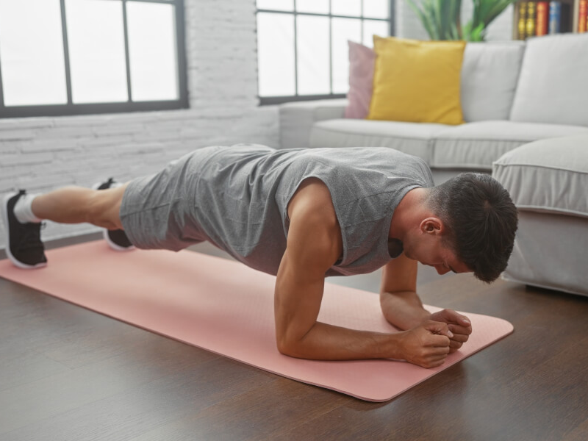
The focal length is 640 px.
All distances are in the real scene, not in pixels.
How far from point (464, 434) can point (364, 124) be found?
84.6 inches

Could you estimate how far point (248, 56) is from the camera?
146 inches

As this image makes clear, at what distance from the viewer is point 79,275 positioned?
2296mm

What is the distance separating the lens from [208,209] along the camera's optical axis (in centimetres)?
174

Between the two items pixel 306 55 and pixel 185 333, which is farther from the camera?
pixel 306 55

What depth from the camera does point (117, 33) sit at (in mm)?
3263

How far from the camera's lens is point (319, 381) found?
1420 millimetres

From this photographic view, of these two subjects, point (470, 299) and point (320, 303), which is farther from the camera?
point (470, 299)

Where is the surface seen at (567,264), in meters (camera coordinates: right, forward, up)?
(0.83, 1.96, -0.13)

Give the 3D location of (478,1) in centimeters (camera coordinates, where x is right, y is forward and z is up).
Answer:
(115, 399, 136)

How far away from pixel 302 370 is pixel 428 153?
1.58 m

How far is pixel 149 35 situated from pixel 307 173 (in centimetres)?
226

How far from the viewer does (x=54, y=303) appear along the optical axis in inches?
79.2

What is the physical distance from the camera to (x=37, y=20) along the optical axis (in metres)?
2.93

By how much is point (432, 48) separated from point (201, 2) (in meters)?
1.25

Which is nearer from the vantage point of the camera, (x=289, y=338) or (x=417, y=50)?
(x=289, y=338)

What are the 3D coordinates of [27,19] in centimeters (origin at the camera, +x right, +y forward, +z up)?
(-120, 289, 91)

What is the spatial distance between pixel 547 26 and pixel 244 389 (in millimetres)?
3650

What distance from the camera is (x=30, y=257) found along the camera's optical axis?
235 centimetres

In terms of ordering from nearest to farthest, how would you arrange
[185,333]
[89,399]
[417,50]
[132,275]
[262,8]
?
[89,399] < [185,333] < [132,275] < [417,50] < [262,8]

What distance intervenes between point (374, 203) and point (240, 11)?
253cm

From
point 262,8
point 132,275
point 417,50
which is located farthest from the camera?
point 262,8

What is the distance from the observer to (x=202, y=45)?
3.48 metres
